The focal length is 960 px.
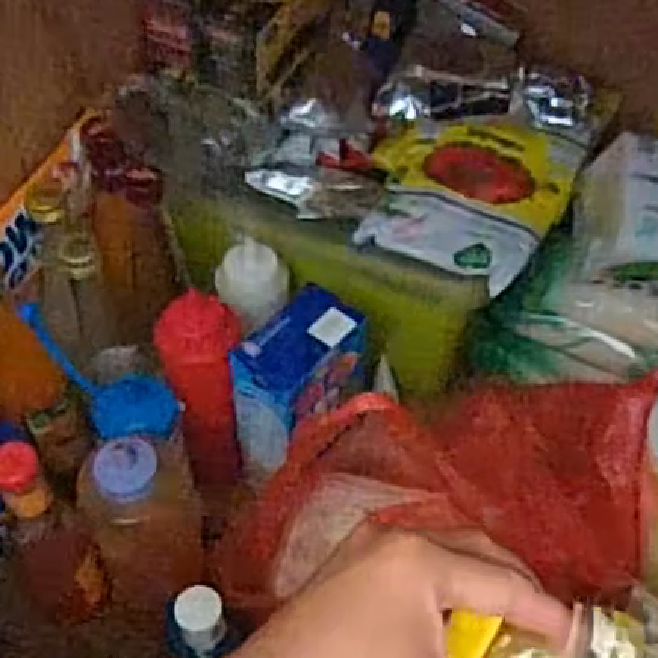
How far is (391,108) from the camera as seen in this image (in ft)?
2.44

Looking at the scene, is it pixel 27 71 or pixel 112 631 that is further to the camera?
pixel 112 631

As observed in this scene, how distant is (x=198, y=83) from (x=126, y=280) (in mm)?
164

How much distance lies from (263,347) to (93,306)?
142 mm

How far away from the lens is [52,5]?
0.66 meters

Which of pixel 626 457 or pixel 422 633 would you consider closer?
pixel 422 633

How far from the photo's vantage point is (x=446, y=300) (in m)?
0.75

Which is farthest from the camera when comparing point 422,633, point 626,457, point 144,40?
point 144,40

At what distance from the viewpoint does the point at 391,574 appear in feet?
1.12

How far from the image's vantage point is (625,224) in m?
0.69

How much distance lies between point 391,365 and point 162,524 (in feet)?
0.83

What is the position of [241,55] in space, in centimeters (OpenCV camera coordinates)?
(-6.9, -21.5, 75.0)

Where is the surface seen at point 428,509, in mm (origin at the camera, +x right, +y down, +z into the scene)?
(57, 103, 546)

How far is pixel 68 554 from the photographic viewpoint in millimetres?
739

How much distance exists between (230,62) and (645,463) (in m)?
0.43

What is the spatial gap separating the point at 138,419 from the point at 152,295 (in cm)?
11.2

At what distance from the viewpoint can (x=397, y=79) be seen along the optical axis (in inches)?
29.84

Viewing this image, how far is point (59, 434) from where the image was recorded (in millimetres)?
747

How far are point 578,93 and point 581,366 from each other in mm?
235

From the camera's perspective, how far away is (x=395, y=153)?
78.6 cm

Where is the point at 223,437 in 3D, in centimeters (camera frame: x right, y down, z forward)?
(-8.5, 8.8, 77.0)

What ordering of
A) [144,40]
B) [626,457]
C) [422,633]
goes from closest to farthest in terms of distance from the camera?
[422,633], [626,457], [144,40]
